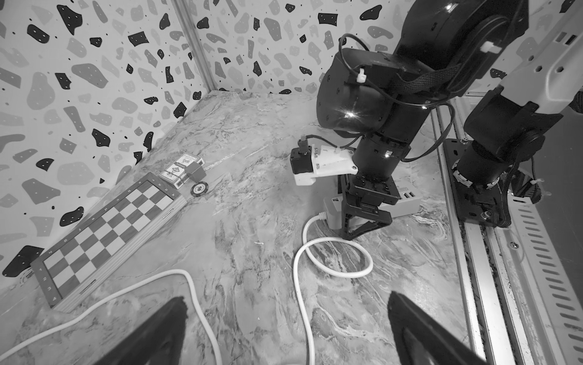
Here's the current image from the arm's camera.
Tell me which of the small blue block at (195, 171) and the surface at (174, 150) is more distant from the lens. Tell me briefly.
The surface at (174, 150), I'd say.
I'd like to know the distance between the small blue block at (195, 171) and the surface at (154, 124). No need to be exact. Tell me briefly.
Estimated: 26 cm.
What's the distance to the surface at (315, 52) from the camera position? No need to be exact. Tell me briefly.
61 cm from the camera.
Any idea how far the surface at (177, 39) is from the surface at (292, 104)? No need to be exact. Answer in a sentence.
I get 39 cm.
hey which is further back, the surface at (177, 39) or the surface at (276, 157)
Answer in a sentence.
The surface at (177, 39) is more distant.
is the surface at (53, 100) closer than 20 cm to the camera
No.
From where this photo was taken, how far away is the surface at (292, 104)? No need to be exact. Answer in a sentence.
The depth is 64 cm.
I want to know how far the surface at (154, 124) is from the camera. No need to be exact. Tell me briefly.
59 cm from the camera.
